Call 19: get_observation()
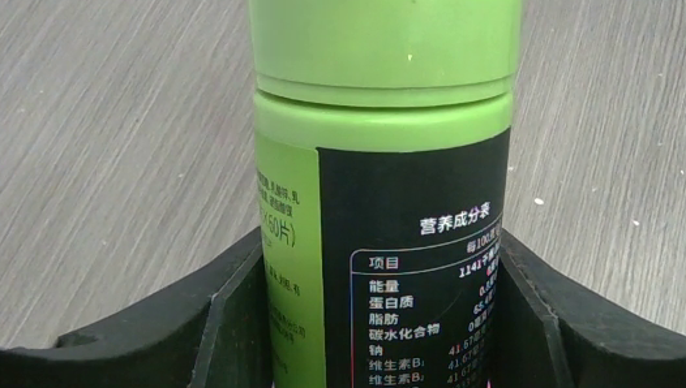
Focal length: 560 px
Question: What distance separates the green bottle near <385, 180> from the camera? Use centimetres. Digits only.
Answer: 8.9

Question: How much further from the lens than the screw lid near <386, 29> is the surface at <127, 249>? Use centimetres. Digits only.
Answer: 32.7

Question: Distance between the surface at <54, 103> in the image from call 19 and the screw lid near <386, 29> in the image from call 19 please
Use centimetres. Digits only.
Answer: 45.6

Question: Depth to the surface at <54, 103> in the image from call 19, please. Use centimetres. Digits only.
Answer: 46.7

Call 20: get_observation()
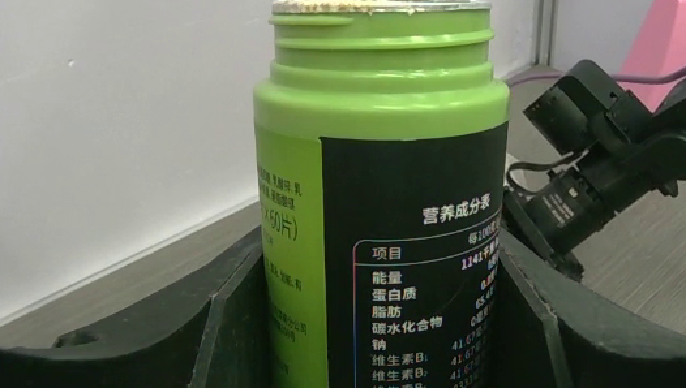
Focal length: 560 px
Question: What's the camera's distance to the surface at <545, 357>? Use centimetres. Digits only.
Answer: 8.3

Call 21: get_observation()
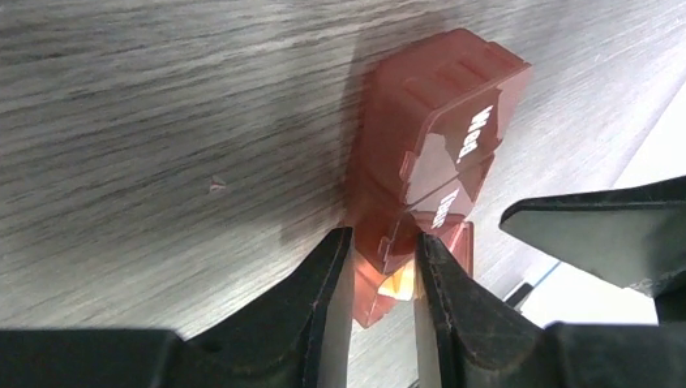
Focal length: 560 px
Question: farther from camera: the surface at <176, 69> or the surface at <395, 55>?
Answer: surface at <395, 55>

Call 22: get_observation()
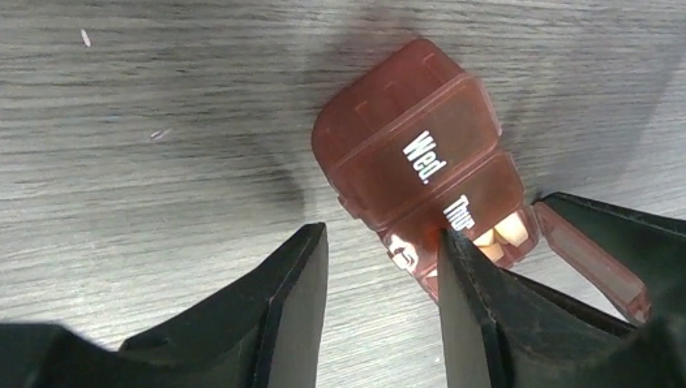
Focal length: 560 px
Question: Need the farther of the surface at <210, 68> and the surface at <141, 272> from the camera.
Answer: surface at <141, 272>

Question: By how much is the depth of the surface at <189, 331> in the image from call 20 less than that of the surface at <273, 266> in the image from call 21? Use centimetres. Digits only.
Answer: 7.0

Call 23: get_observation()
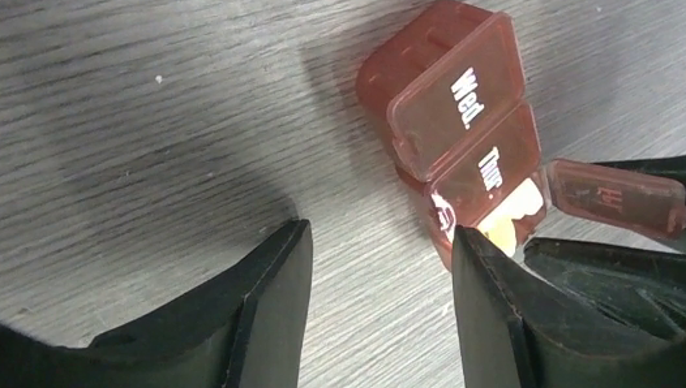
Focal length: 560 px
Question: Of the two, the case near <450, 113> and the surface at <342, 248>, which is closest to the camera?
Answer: case near <450, 113>

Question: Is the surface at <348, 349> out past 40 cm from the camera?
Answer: No.

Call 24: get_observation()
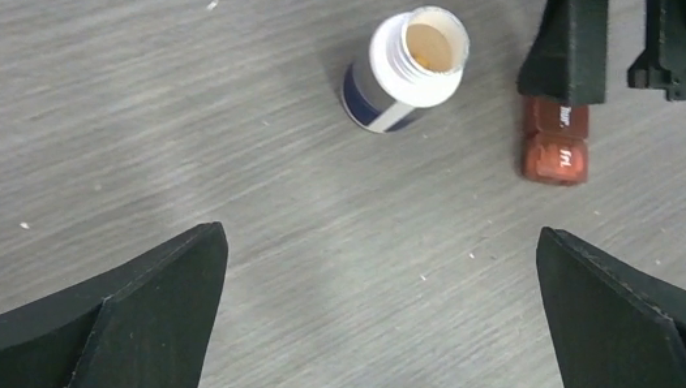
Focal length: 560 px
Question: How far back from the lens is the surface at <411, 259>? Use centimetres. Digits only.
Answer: 33.4

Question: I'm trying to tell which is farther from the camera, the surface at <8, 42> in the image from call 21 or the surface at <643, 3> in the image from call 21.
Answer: surface at <643, 3> in the image from call 21

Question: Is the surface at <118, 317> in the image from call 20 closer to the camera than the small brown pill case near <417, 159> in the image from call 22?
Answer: Yes.

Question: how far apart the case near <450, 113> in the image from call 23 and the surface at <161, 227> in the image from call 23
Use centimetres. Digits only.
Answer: 7.0

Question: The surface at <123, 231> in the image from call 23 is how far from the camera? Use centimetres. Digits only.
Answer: 12.5

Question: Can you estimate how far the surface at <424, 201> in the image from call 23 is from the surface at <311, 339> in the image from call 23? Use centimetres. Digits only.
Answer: 6.3

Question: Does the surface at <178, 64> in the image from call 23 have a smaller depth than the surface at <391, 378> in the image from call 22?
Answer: Yes.

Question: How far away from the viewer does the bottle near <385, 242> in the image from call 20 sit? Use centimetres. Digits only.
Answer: 9.7

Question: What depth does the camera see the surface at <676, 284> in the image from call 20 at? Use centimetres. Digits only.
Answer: 54.5

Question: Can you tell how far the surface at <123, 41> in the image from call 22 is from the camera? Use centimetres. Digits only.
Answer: 10.7

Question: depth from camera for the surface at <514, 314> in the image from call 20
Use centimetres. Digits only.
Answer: 10.2

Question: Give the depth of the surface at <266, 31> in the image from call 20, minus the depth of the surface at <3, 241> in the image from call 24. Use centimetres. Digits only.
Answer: 39.0

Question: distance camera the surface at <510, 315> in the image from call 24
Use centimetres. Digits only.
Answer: 34.5

